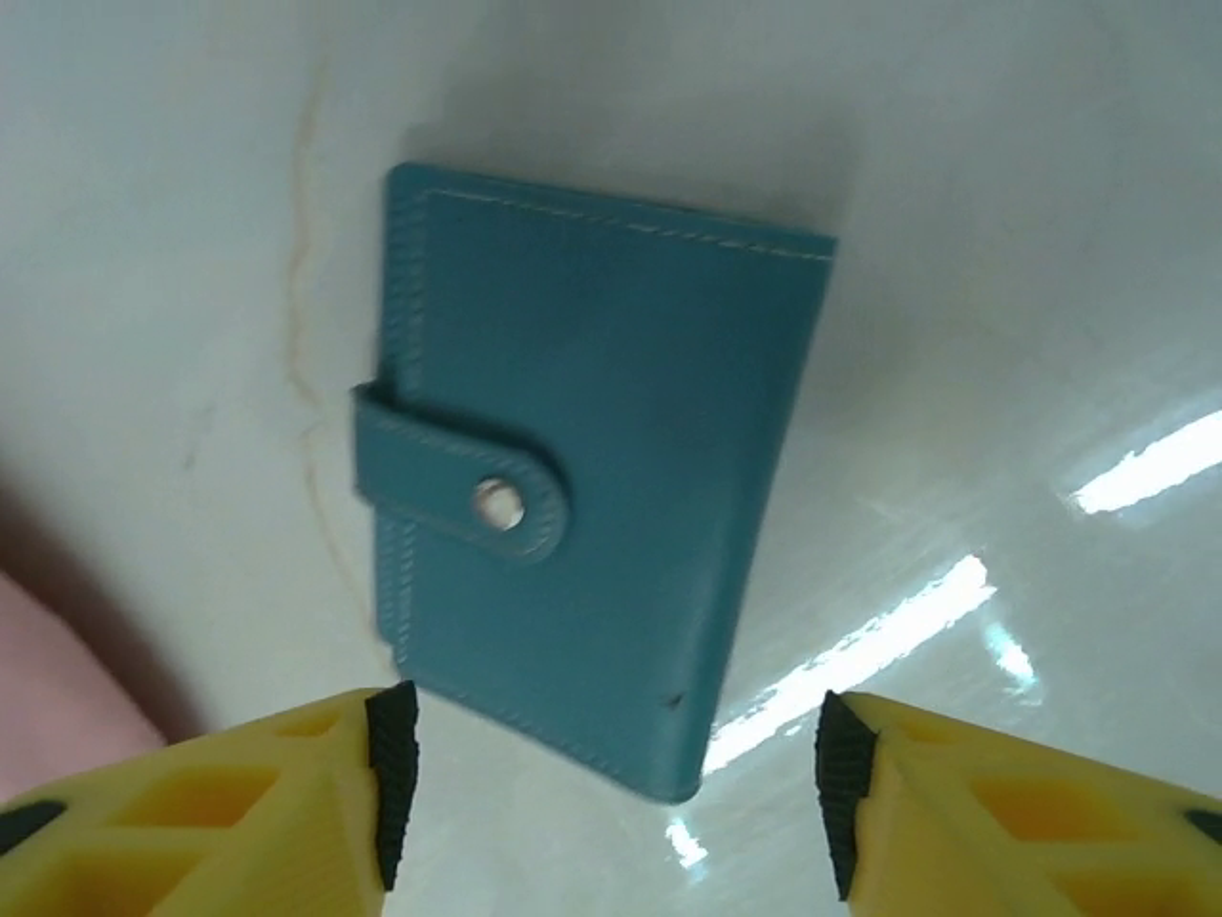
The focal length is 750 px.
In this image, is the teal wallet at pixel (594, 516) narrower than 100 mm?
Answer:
Yep
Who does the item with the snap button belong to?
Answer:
The photo can't tell.
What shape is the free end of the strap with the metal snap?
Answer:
The free end of the strap is rounded.
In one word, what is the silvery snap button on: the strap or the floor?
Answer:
Strap
